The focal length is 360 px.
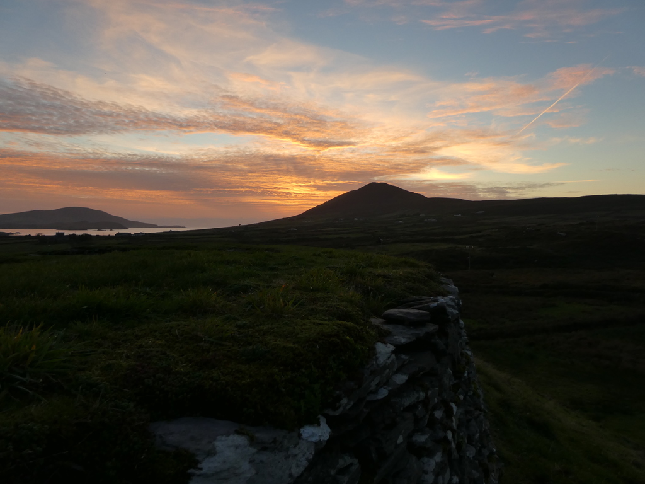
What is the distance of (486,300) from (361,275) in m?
49.0

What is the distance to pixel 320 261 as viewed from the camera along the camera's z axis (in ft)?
45.5

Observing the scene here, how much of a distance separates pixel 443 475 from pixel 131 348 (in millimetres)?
5865

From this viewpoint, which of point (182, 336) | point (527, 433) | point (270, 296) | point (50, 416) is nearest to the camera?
point (50, 416)

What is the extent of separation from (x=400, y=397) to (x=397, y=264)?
748 centimetres

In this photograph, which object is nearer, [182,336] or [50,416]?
[50,416]

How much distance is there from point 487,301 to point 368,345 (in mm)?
52657

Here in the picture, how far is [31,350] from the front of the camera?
416cm

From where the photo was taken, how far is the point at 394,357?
21.0 feet

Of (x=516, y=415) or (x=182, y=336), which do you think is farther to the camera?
(x=516, y=415)

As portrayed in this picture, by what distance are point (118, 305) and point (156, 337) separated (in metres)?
1.63

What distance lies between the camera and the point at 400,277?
10.5 metres

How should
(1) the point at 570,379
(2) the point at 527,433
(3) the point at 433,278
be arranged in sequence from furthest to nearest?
(1) the point at 570,379
(2) the point at 527,433
(3) the point at 433,278

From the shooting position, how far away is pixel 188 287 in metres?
9.17

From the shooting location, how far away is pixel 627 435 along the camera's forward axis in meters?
21.8

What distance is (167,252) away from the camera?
15273 millimetres

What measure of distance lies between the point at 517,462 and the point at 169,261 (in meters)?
14.6

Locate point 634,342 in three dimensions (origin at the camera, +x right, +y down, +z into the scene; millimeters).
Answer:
(32462, 10449, 37625)

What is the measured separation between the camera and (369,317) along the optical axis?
763 cm

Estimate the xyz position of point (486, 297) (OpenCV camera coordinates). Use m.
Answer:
(24.95, 8.48, 55.00)

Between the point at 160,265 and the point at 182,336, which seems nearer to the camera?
the point at 182,336

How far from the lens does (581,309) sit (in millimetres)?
48281

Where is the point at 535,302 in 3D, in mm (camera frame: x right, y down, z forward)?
(30595, 8657, 52062)
